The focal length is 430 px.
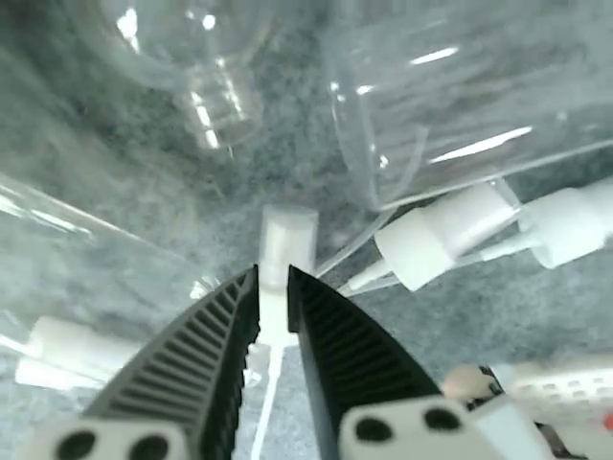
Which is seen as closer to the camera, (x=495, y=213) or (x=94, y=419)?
(x=94, y=419)

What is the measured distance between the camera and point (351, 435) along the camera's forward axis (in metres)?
0.072

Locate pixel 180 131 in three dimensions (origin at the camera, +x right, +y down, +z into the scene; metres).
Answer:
(-0.039, -0.031, 0.135)

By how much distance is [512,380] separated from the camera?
0.603 ft

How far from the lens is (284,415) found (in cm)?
20.1

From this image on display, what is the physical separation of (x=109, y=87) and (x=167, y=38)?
0.023 meters

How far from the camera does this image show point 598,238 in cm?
13.7

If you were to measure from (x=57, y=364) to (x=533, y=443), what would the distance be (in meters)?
0.185

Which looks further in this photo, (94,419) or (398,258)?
(398,258)

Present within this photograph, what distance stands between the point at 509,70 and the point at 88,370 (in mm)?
177

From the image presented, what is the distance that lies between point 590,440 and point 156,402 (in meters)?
0.203

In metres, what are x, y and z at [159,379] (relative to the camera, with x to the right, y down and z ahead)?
(-0.030, 0.030, 0.088)

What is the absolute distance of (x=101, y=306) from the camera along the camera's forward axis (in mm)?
164

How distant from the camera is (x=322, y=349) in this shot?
0.319 feet

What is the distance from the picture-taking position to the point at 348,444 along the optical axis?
2.77 inches

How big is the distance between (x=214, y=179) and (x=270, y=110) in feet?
0.097

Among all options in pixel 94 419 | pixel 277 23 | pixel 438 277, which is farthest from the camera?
pixel 438 277

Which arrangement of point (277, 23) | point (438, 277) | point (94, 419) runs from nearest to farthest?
1. point (94, 419)
2. point (277, 23)
3. point (438, 277)

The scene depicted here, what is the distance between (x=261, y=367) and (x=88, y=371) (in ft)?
0.218

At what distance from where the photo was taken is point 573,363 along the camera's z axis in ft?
0.608

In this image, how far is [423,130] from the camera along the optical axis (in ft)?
0.459

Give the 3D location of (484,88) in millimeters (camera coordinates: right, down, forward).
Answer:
(56, -45, 135)

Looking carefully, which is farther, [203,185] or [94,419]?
[203,185]
